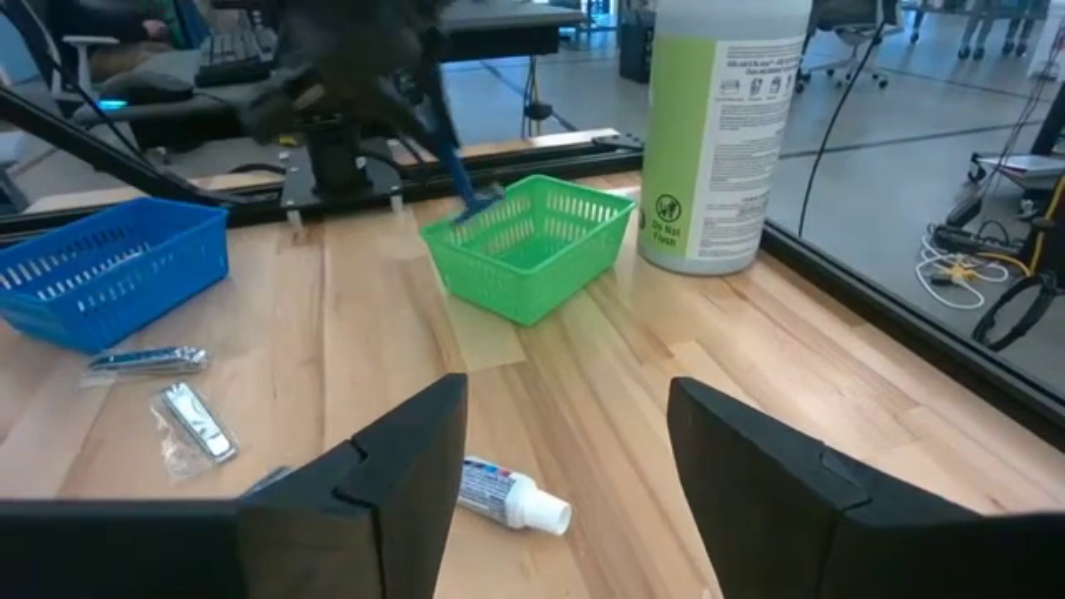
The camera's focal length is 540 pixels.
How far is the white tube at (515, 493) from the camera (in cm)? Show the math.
Actual size ~ 2.5 cm
Endpoints: (505, 524), (523, 473)
Size in pixels = sqrt((523 - 505)**2 + (524 - 473)**2) = 54 px
Distance = focal length * actual size / size in pixels = 540 * 2.5 / 54 = 25.0 cm
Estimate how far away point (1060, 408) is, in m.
0.296
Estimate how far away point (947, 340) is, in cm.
35.0
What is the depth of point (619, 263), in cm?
47.8
